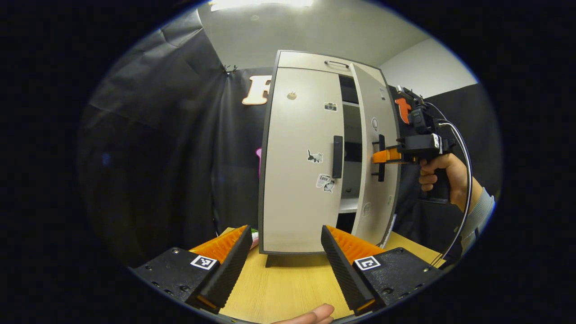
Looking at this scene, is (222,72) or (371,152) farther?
(222,72)

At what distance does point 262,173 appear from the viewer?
41.5 cm

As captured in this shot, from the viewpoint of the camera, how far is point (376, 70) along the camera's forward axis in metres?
0.451

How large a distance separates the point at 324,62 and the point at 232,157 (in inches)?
29.23

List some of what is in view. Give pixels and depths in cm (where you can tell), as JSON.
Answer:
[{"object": "light wooden tabletop", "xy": [288, 288]}, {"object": "small sticker-covered beige double-door cabinet", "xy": [297, 179], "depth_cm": 42.1}]

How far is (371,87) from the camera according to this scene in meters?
0.393

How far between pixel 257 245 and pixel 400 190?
948 millimetres

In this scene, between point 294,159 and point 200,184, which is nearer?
point 294,159

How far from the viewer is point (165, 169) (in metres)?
0.403

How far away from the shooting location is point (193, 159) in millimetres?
605

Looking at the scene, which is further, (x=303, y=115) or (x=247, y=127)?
(x=247, y=127)

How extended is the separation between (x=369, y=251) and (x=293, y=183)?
1.136 ft

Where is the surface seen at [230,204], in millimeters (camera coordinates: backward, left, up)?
(-814, 356, -284)

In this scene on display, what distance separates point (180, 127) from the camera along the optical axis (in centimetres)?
47.4

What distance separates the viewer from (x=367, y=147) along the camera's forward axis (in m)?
0.353

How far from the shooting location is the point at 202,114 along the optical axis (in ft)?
2.089

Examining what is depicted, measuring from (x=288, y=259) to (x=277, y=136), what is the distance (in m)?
0.607

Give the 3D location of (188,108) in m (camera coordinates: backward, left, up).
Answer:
(-0.499, 0.456, 0.293)
